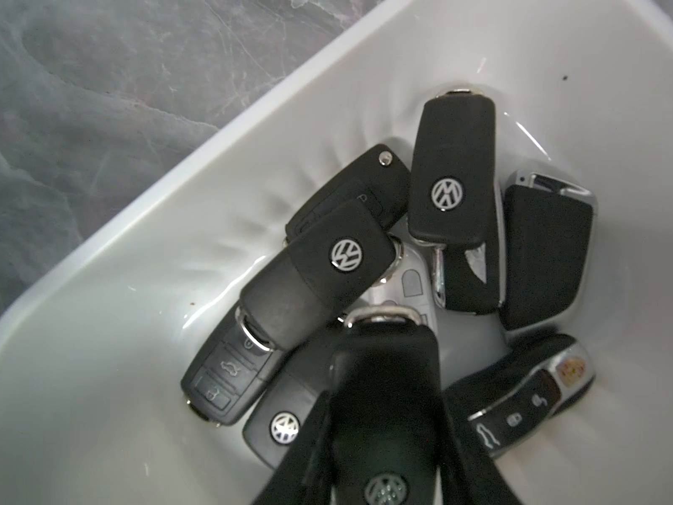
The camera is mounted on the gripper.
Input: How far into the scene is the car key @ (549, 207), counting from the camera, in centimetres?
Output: 12.8 cm
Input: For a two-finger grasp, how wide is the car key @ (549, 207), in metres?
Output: 0.035 m
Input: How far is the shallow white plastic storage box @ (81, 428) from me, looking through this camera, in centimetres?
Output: 10.1 cm
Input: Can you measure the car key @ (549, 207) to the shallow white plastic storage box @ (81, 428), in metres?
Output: 0.200 m
